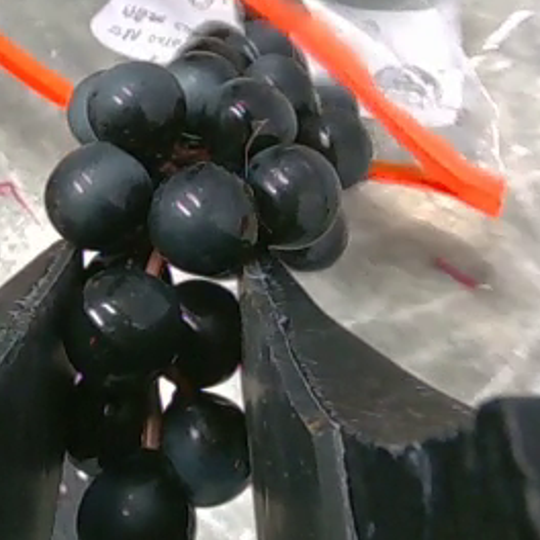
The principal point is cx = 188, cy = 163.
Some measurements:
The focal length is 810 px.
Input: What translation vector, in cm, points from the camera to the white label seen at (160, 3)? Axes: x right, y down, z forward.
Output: (-1.1, -6.4, 32.2)
